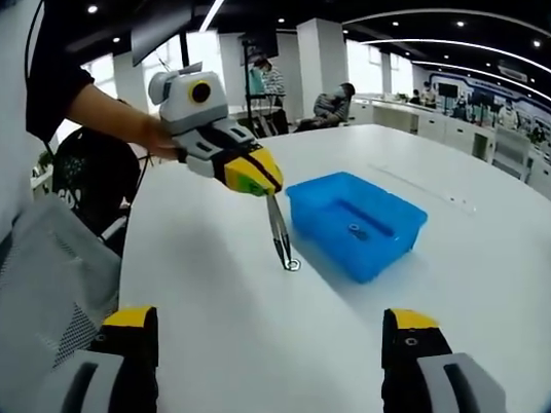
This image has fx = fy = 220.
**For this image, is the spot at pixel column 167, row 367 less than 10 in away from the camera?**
Yes

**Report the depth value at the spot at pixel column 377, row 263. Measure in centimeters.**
19.7 cm

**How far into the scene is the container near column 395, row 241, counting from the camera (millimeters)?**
192 mm

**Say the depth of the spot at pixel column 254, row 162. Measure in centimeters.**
19.8 cm

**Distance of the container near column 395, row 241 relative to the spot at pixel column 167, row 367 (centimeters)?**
24.9 cm

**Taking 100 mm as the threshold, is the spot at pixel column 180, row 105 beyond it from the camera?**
Yes

